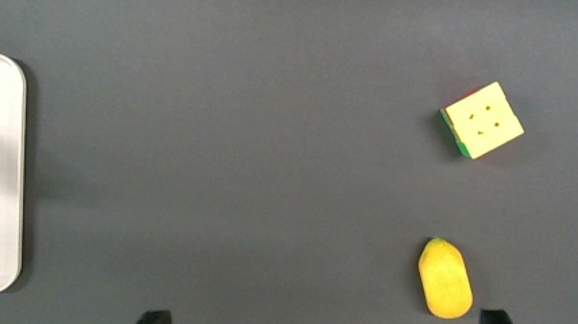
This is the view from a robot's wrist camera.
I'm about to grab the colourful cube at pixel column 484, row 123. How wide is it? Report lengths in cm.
approximately 5.8 centimeters
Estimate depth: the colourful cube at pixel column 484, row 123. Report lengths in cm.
approximately 50.0 centimeters
